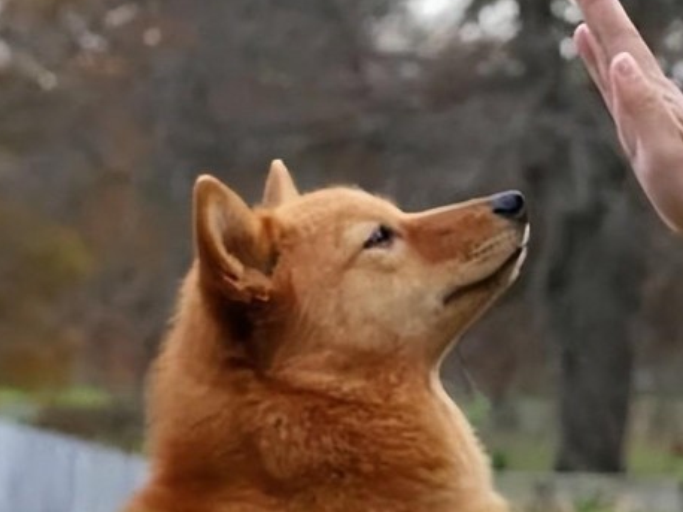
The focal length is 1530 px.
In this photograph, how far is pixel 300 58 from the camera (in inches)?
287

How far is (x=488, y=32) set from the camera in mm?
6752

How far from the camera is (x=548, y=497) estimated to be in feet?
22.9

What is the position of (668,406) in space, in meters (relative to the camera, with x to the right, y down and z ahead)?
(1.65, 0.76, 7.69)

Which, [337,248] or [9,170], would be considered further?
[9,170]

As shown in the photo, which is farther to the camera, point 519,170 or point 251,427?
point 519,170

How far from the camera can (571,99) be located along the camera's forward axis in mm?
6847

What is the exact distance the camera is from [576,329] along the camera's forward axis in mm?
7536

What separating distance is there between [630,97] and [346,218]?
0.73 meters

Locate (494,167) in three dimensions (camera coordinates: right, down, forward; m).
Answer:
(0.69, -0.40, 6.90)

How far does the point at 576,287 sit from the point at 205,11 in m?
2.28

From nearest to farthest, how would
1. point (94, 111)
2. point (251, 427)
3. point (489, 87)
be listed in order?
point (251, 427)
point (489, 87)
point (94, 111)

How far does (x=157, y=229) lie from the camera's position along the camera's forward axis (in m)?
7.93

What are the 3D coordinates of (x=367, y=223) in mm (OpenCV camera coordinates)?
(45, -57, 2659)

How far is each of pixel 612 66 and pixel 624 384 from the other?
18.7 feet

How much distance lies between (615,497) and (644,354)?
0.83 meters

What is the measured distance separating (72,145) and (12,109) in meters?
0.45

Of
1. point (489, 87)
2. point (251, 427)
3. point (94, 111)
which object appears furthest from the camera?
point (94, 111)

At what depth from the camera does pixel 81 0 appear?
324 inches

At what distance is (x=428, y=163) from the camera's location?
6712 mm

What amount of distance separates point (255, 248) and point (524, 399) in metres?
4.82

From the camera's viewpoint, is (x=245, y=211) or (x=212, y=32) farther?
(x=212, y=32)

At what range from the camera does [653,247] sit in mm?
7189
